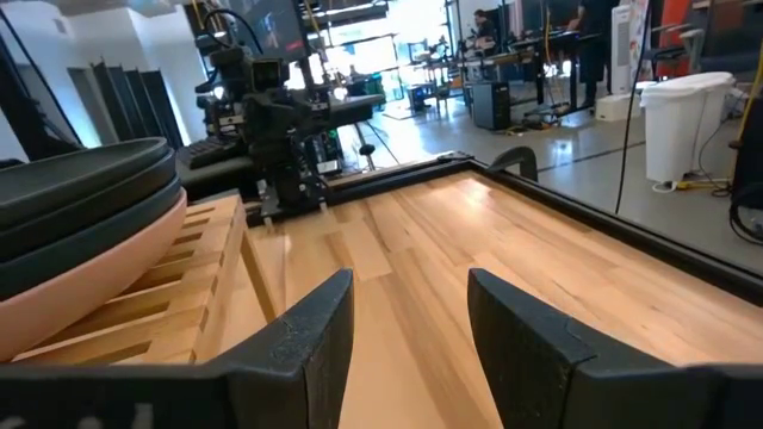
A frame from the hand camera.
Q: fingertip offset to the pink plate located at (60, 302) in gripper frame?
Left by 118 mm, down by 16 mm and forward by 14 mm
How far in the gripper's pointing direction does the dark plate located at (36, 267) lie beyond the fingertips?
11 mm
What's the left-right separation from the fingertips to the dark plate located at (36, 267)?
Left by 118 mm
